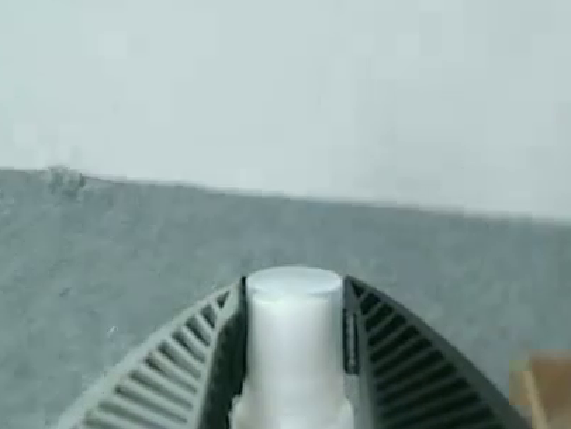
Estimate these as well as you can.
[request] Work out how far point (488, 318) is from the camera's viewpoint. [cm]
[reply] approximately 42.9 cm
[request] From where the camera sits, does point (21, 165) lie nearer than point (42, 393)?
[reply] no
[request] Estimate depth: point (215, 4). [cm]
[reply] approximately 43.8 cm
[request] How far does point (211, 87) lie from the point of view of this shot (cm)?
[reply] approximately 47.5 cm
